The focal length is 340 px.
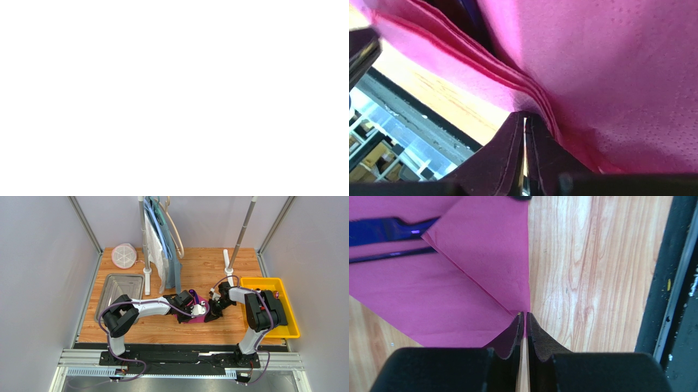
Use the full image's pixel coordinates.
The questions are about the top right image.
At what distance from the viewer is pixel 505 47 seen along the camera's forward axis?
0.392ft

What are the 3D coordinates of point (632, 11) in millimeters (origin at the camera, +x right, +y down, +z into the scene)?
(23, -18, 71)

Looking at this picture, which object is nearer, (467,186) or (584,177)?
(584,177)

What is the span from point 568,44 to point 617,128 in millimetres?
38

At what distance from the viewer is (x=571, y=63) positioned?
0.329 feet

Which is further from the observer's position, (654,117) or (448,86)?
(448,86)

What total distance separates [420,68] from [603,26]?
0.554ft

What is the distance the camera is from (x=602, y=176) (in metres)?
0.035

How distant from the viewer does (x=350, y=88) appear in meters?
0.183

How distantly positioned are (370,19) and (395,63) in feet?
0.298

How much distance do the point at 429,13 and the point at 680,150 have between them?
9.7 centimetres

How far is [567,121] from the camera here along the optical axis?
0.134m

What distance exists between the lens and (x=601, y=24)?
8.0 cm

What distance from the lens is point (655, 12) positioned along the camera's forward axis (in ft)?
0.222

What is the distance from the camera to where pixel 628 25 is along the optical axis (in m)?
0.074

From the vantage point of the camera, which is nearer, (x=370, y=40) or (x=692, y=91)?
(x=692, y=91)

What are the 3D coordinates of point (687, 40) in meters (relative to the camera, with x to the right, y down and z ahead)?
(0.033, -0.012, 0.068)
